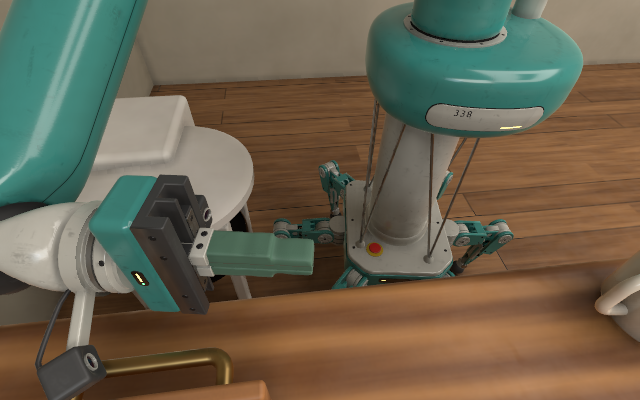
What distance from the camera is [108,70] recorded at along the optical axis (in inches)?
10.42

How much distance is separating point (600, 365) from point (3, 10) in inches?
59.77

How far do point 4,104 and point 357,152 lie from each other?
4.946ft

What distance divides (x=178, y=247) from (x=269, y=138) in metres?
1.57

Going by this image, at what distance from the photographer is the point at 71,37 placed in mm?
241

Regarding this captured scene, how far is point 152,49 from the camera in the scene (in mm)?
1937

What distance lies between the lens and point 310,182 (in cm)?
151.6

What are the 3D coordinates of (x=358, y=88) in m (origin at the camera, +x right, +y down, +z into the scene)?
(0.242, -0.700, 2.101)

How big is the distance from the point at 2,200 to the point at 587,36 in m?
3.01

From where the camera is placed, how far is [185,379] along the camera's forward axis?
0.939 feet

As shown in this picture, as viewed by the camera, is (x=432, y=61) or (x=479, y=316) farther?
(x=432, y=61)

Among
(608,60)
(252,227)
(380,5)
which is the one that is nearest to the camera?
(252,227)

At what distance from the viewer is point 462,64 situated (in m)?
0.50

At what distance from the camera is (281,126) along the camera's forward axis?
181.0 centimetres

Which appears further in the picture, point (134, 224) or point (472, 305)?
point (472, 305)

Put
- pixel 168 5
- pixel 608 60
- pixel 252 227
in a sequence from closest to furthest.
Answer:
pixel 252 227, pixel 168 5, pixel 608 60

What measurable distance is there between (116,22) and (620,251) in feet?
5.56

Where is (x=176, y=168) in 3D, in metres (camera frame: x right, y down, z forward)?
(-0.360, -0.079, 0.840)

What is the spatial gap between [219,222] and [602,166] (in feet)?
5.99

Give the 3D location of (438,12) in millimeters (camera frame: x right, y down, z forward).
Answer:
(183, -289, 516)

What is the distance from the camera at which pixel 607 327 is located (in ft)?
1.06

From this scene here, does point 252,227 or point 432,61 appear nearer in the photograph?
point 432,61

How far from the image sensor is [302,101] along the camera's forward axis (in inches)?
78.22
